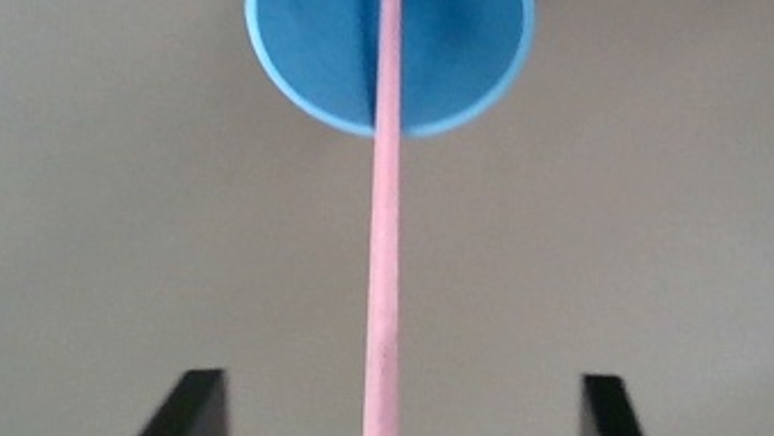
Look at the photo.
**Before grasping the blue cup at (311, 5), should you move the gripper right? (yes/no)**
No

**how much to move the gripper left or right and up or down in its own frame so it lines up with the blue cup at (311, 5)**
Left by 37 mm, up by 72 mm

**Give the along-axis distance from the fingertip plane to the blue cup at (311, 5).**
Approximately 128 mm

